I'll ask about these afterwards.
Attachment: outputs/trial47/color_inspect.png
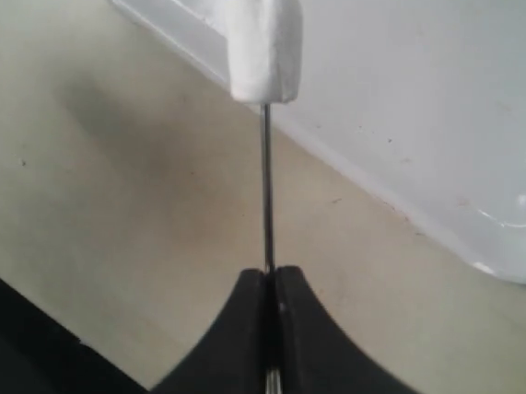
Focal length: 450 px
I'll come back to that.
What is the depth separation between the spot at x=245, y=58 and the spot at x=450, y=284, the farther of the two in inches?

4.3 inches

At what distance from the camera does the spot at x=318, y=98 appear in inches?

8.1 inches

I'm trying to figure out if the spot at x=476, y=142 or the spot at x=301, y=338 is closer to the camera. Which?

the spot at x=301, y=338

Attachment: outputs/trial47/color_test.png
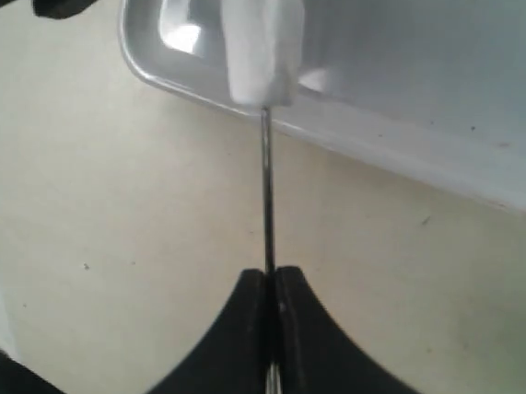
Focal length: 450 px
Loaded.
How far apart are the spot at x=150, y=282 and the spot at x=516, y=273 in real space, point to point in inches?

6.9 inches

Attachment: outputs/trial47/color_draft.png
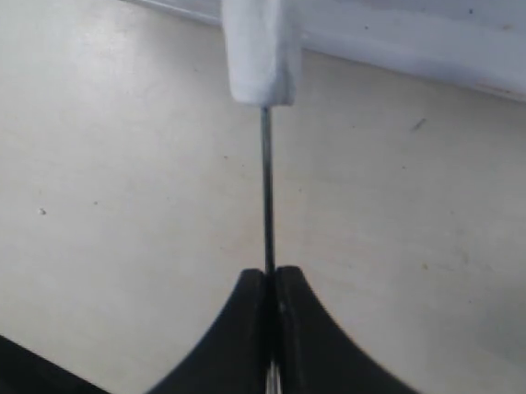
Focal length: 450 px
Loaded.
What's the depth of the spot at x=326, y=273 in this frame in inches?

7.1 inches

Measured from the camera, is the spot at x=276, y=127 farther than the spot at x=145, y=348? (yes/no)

no

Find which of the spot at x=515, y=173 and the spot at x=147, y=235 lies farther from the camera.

the spot at x=147, y=235

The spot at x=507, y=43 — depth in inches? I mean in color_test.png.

6.0 inches

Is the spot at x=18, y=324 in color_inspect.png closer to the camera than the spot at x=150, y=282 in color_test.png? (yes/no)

no

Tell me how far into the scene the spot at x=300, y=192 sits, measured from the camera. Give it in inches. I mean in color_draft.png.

7.0 inches

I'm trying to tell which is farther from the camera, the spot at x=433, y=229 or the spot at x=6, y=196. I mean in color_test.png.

the spot at x=6, y=196

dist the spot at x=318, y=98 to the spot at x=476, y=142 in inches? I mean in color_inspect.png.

2.7 inches

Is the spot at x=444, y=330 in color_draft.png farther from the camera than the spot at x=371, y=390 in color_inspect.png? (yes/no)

yes

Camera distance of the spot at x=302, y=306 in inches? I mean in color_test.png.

3.7 inches

